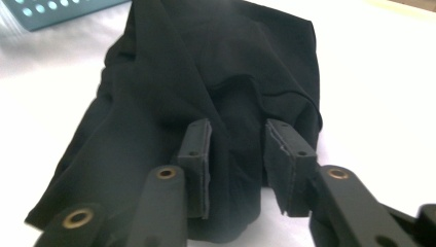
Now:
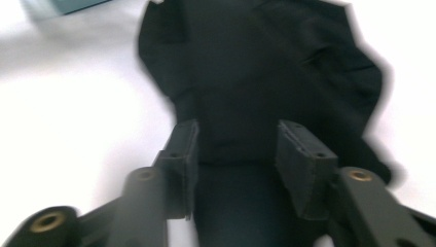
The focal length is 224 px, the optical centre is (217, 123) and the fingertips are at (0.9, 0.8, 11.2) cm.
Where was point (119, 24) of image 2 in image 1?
[91, 37]
